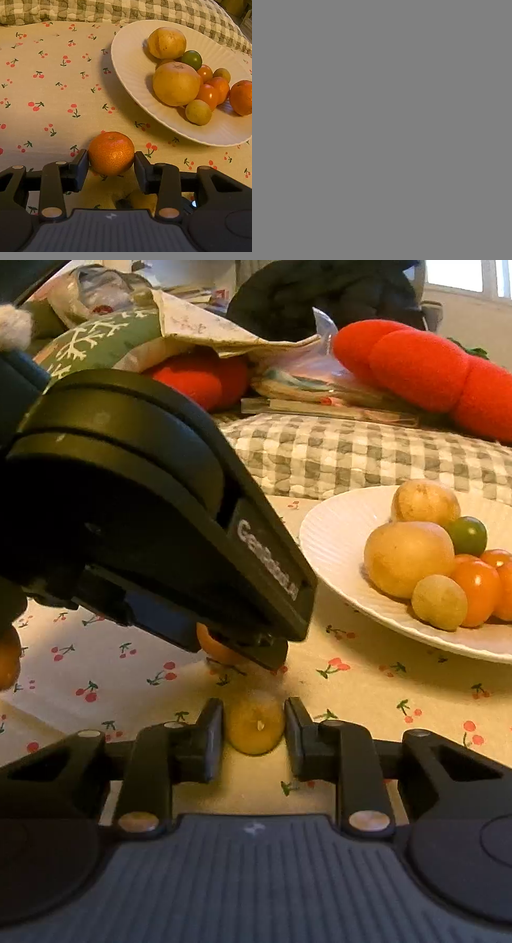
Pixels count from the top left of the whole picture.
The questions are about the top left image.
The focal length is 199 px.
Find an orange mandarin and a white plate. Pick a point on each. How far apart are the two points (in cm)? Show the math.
Orange mandarin: pixel (110, 152), depth ≈ 13.7 cm
White plate: pixel (132, 76), depth ≈ 21.1 cm
Difference across the image ≈ 7.0 cm
Depth difference = 21.1 - 13.7 = 7.4 cm
Distance = √(difference across the image² + depth difference²) = √(7.0² + 7.4²) = 10.2 cm
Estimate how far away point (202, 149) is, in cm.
20.7
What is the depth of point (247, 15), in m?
1.539
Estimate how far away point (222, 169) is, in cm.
19.5
